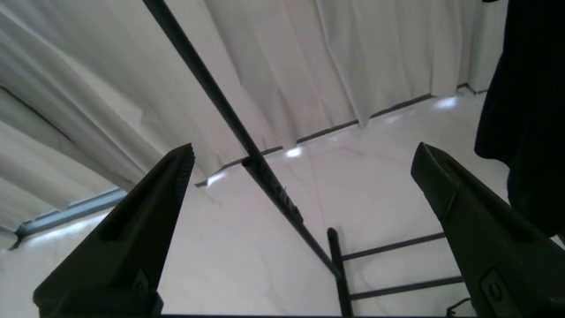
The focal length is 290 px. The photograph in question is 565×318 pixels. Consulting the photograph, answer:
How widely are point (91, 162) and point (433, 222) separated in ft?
5.173

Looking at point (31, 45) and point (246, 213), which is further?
point (246, 213)

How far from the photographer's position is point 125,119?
1.253m

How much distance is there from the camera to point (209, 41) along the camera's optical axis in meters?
1.114

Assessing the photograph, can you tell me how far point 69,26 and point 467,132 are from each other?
161.2 centimetres

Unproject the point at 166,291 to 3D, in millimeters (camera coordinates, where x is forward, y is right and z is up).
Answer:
(1294, -519, -596)

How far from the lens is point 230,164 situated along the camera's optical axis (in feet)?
5.348

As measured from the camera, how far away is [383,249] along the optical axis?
1076 mm

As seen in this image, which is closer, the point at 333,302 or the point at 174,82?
the point at 333,302

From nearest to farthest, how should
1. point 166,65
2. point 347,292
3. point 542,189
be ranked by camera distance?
1. point 542,189
2. point 347,292
3. point 166,65

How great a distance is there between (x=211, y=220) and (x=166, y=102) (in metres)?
0.616

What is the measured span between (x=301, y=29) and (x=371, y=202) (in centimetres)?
77.0

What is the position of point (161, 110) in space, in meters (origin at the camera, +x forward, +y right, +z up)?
(1.320, -0.548, 0.230)

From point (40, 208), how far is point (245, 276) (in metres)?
1.480

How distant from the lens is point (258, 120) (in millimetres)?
1414

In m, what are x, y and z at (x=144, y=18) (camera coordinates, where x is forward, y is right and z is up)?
(1.039, -0.499, 0.522)

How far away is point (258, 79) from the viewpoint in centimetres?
128.6

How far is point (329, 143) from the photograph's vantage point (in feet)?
4.869

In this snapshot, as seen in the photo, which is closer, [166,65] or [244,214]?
[166,65]

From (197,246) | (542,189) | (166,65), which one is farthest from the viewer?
(197,246)

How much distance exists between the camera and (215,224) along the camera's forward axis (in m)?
1.435

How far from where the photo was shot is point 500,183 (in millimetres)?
1063

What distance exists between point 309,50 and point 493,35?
0.763 metres
